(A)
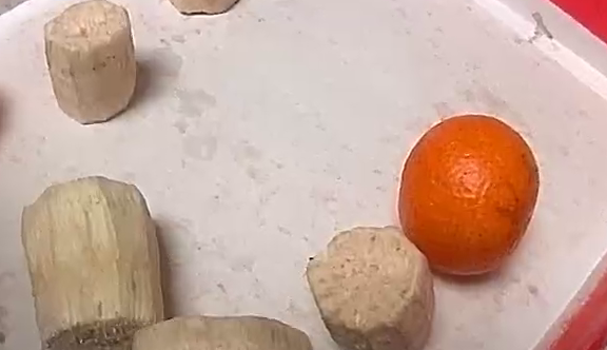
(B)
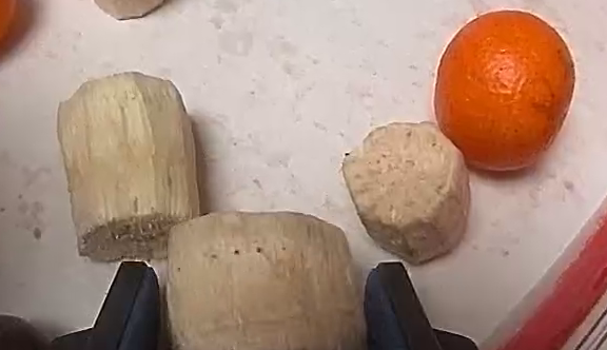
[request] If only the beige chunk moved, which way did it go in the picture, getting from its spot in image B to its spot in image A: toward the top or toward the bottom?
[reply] toward the bottom
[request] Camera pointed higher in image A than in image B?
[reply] yes
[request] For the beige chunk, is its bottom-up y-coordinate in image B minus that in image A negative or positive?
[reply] positive
